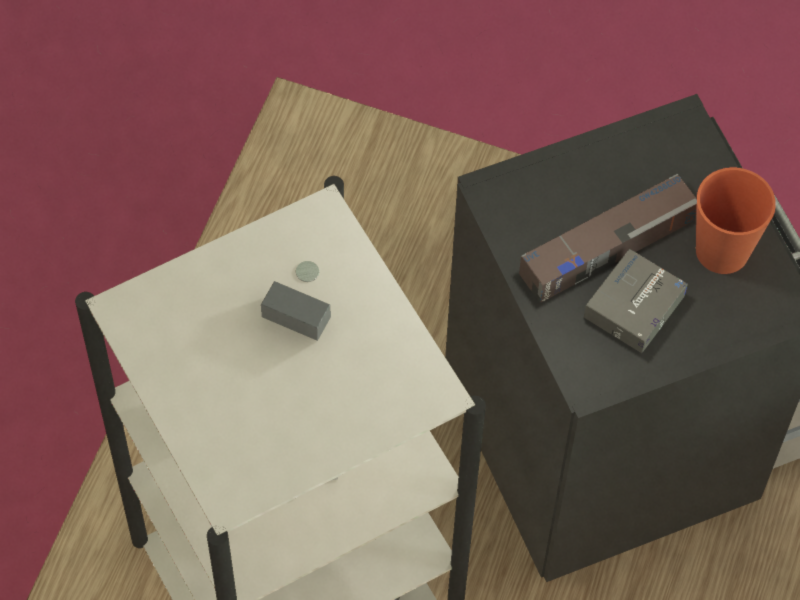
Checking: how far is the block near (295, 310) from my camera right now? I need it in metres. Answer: Its depth is about 2.17 m.
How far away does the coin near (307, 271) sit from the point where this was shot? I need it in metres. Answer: Somewhere near 2.22 m.
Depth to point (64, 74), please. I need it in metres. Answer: Close to 4.00 m.
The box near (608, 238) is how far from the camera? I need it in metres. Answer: Close to 2.38 m.
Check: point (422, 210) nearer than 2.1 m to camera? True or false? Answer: false
